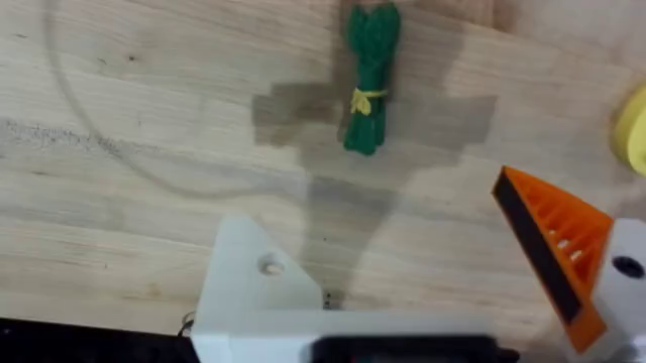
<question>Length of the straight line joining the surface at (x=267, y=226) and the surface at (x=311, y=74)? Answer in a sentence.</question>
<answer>The surface at (x=267, y=226) and the surface at (x=311, y=74) are 0.129 metres apart.</answer>
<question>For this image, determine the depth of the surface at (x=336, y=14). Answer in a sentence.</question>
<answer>From the viewpoint of this photo, the surface at (x=336, y=14) is 0.246 metres away.</answer>
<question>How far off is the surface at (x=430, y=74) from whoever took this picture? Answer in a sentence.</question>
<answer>The surface at (x=430, y=74) lies at roughly 0.266 metres from the camera.</answer>
